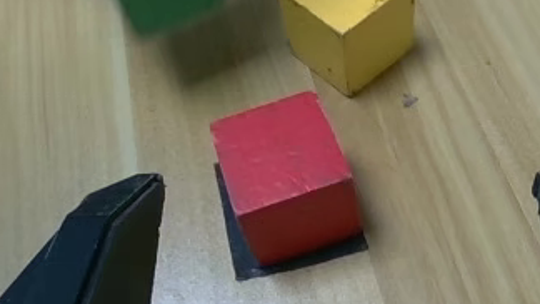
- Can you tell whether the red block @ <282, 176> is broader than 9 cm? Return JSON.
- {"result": false}
